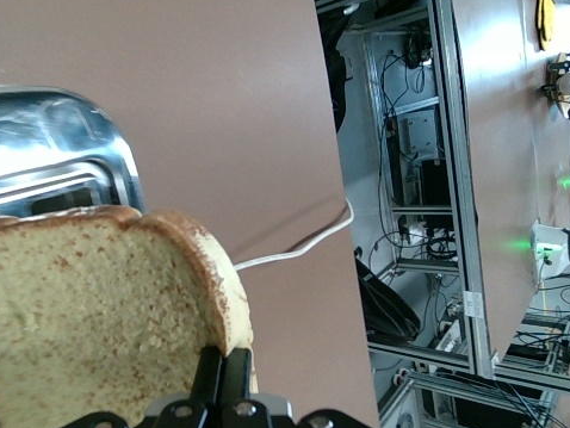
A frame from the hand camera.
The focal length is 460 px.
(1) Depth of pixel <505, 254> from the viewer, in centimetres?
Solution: The depth is 150.1 cm.
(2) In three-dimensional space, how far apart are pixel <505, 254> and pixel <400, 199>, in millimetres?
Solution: Straight line: 994 mm.
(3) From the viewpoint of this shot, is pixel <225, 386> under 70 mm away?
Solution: nope
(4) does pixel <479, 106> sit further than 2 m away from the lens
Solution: nope
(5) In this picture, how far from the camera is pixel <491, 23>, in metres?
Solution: About 1.432 m from the camera.
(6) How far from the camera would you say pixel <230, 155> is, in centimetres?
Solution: Roughly 56.9 cm.
